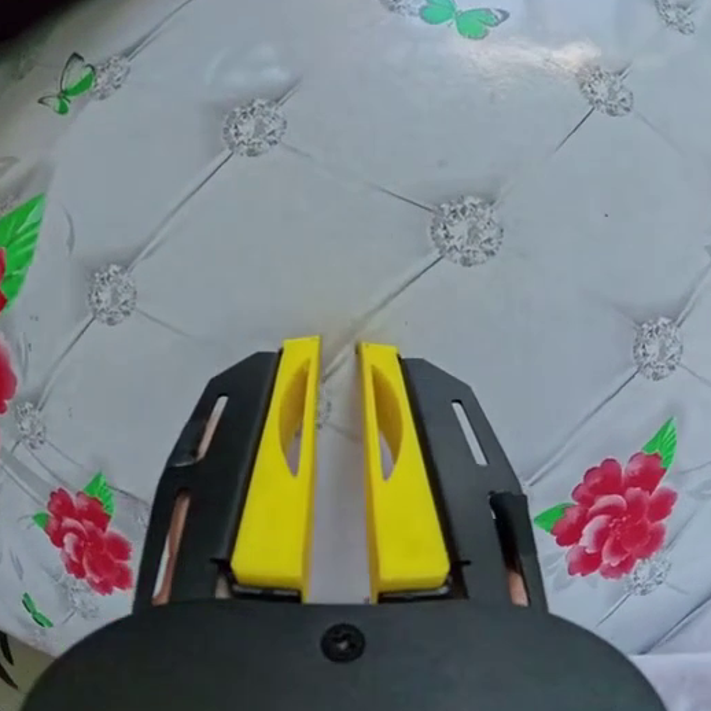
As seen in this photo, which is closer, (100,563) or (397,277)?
(397,277)

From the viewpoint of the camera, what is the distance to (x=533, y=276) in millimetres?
164

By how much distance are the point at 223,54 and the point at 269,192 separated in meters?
0.091

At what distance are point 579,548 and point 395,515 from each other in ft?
0.554

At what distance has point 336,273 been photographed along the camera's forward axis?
0.171 metres

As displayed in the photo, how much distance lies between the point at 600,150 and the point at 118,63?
0.913 ft

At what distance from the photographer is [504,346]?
0.169 m

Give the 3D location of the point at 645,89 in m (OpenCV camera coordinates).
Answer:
(0.163, -0.146, 0.147)

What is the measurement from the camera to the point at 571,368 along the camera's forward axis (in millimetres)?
167

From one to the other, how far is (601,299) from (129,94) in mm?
278

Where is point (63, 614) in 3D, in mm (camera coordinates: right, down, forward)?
(-226, 204, 207)

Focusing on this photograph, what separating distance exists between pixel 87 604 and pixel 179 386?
196mm

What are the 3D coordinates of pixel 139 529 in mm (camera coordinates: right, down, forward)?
(-127, 103, 194)

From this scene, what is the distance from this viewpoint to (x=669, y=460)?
16.6cm

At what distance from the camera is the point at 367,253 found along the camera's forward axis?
16.9cm

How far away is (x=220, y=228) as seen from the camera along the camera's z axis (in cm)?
17.3

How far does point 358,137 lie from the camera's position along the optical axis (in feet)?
0.537

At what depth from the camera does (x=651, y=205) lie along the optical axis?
0.154m

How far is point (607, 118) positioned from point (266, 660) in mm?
244

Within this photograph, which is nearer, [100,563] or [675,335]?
[675,335]
